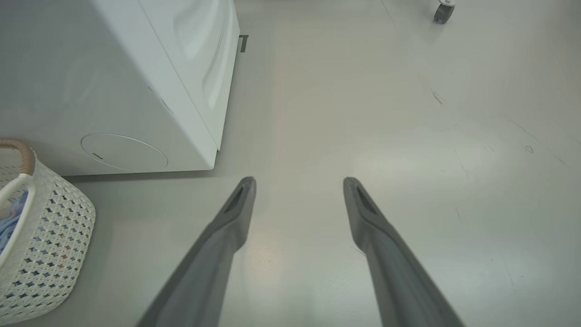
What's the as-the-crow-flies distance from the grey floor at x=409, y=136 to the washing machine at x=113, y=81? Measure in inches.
18.0 inches
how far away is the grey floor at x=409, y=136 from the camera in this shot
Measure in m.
0.429 meters
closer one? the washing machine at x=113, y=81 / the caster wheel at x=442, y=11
the washing machine
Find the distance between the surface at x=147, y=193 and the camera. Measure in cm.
38.2 centimeters
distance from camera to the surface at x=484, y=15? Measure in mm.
640 millimeters
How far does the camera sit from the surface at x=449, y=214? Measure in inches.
14.0 inches
